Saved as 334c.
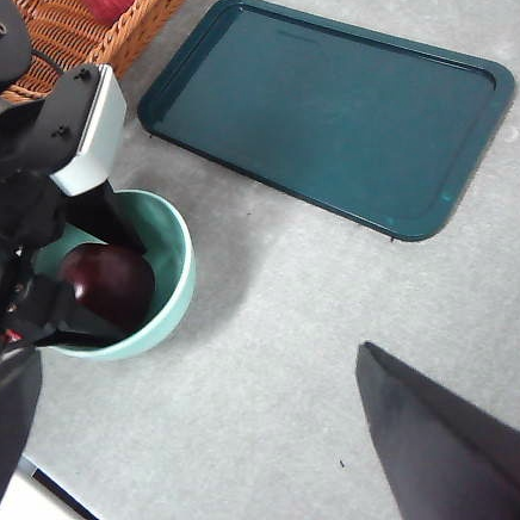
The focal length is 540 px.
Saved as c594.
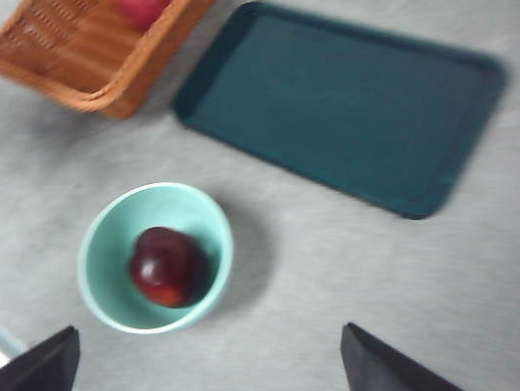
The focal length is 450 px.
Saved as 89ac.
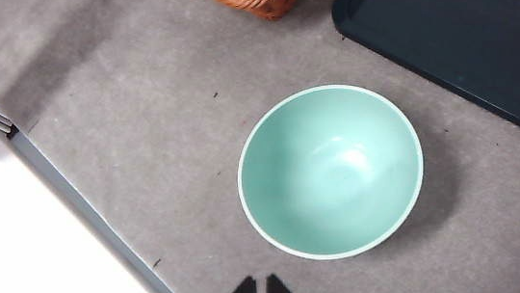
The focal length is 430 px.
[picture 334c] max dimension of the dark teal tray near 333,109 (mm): 275
